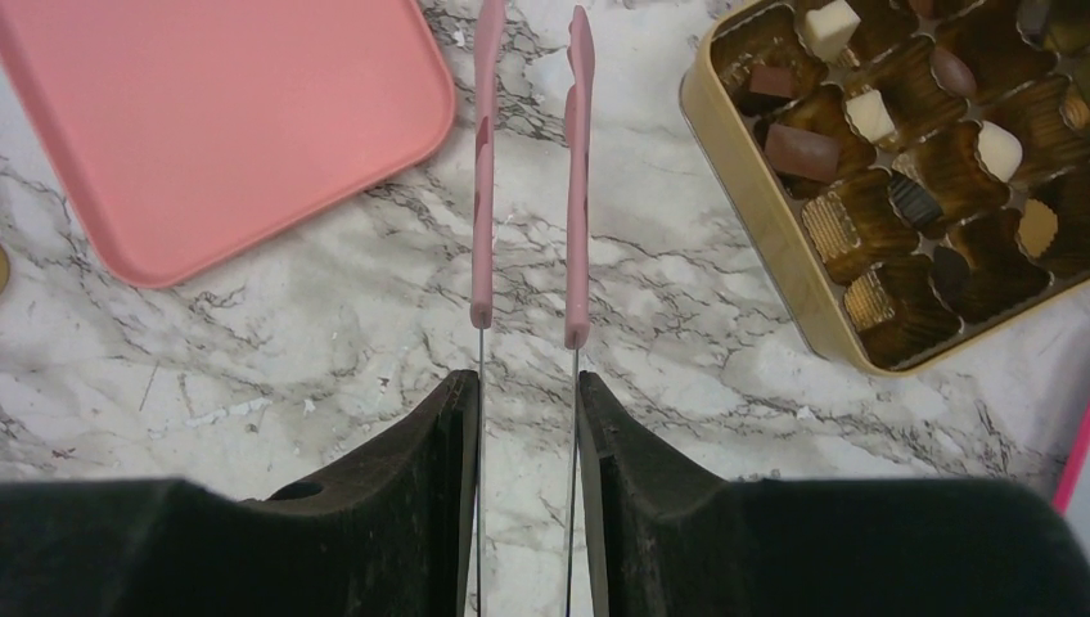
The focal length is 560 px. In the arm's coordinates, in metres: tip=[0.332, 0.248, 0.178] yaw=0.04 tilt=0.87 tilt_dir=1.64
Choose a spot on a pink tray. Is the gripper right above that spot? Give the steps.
Pink tray: at (221, 112)
Spot straight below the gripper: (552, 344)
Gap right in the image ≈ -0.184 m
Gap up in the image ≈ 0.133 m
Image right, in the arm's axes = (cos(yaw), sin(yaw)) = (cos(0.04), sin(0.04)) = (0.999, 0.040)
Image up, in the arm's axes = (-sin(yaw), cos(yaw)) = (-0.040, 0.999)
Move = gap right × image right + gap up × image up = -0.184 × (0.999, 0.040) + 0.133 × (-0.040, 0.999) = (-0.189, 0.126) m
Goal = tip + move = (0.332, 0.248) + (-0.189, 0.126) = (0.143, 0.374) m
Length of the move = √((-0.189)² + 0.126²) = 0.227 m
Lined up (within 0.02 m)? 0.227 ≥ 0.02, so no
